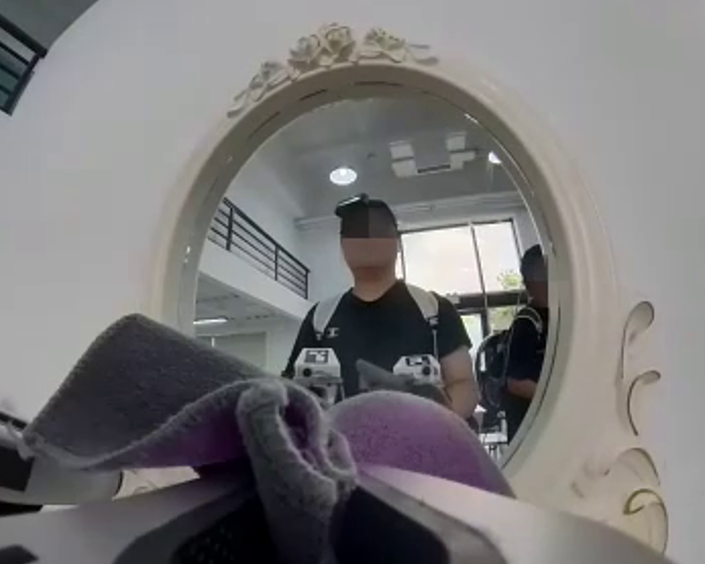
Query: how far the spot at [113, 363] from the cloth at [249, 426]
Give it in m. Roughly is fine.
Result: 0.05 m
